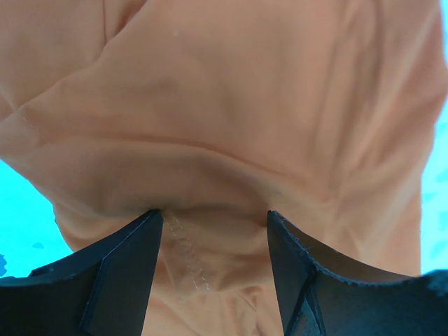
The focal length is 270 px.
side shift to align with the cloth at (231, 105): 1.0 cm right
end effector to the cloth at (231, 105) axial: 3.8 cm
